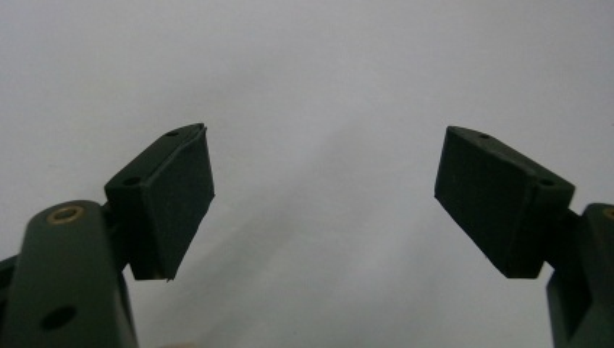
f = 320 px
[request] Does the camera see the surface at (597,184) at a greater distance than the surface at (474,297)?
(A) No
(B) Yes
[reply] (B) Yes
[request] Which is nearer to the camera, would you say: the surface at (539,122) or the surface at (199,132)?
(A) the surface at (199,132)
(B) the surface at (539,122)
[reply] (A) the surface at (199,132)
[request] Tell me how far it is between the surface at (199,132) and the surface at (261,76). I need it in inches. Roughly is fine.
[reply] 4 inches.
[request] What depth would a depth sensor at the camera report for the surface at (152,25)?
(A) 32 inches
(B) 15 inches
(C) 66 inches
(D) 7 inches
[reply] (D) 7 inches
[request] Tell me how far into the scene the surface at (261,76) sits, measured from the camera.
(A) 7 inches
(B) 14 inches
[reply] (A) 7 inches
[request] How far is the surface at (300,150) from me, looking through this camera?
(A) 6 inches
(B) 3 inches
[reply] (A) 6 inches
